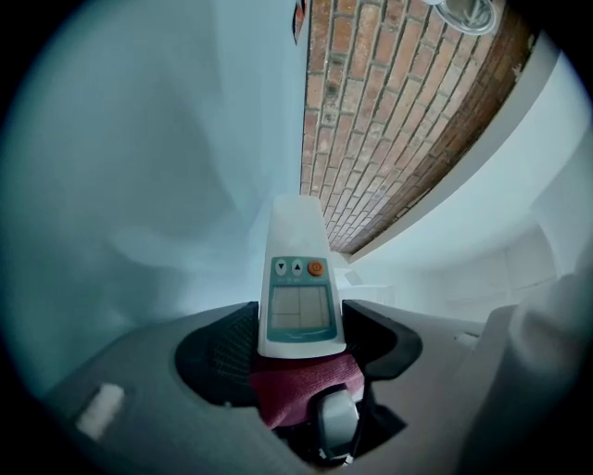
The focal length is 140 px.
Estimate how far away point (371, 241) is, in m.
1.21
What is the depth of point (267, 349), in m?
0.07
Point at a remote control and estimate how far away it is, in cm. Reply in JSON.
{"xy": [298, 278], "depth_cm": 9.2}
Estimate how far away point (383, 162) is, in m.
0.51
